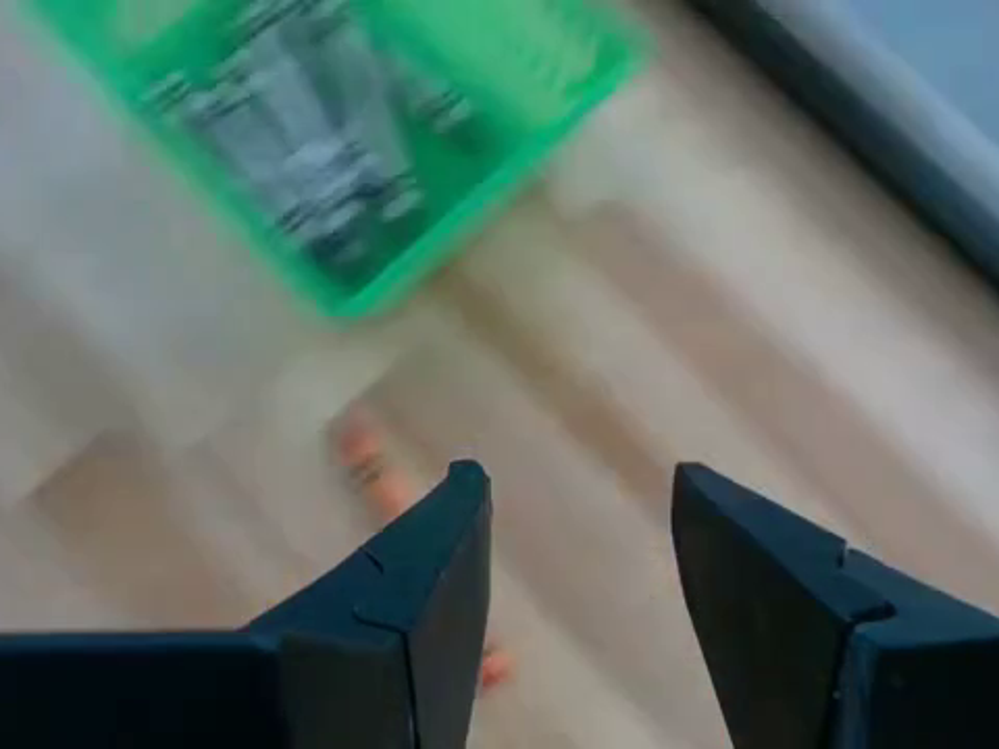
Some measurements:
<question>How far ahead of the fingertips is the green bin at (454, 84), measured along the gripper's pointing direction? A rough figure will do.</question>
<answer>16 cm</answer>
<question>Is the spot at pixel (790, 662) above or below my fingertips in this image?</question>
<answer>Below</answer>
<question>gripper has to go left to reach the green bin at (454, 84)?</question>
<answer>Yes</answer>
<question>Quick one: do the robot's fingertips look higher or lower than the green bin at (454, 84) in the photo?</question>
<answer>Lower</answer>
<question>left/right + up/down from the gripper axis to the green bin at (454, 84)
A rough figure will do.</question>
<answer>Left 4 cm, up 7 cm</answer>
